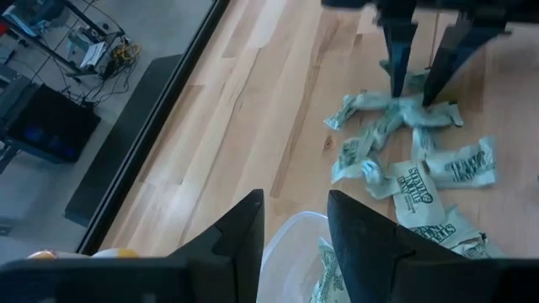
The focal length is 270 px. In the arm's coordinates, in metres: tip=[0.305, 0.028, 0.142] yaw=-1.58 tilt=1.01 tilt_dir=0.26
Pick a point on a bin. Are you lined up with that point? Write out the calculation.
Bin: at (290, 231)
Going straight down, the gripper lands at: (353, 270)
Gap right in the image ~ -0.052 m
Gap up in the image ~ 0.039 m
Image right, in the arm's axes = (cos(yaw), sin(yaw)) = (cos(-1.58), sin(-1.58)) = (-0.009, -1.000)
Image up, in the arm's axes = (-sin(yaw), cos(yaw)) = (1.000, -0.009)
Move = gap right * image right + gap up * image up = -0.052 * (-0.009, -1.000) + 0.039 * (1.000, -0.009) = (0.039, 0.052) m
New position = tip + move = (0.305, 0.028) + (0.039, 0.052) = (0.344, 0.080) m
Distance to move = sqrt(0.039**2 + 0.052**2) = 0.065 m
Lined up (within 0.02 m)? 0.065 >= 0.02, so no
